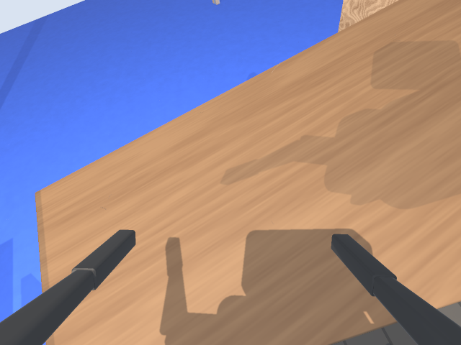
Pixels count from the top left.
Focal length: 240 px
- the spot at pixel (281, 285) approach depth from the jaw tips: 2.1 cm
- horizontal and vertical gripper correction for the spot at pixel (373, 100): right 14.1 cm and up 9.1 cm
- fingertips to the spot at pixel (271, 175): right 3.4 cm, up 2.2 cm and forward 8.3 cm
- the spot at pixel (281, 285) L-R distance from jaws: right 3.2 cm
- distance from camera to the spot at pixel (373, 100): 24.4 cm
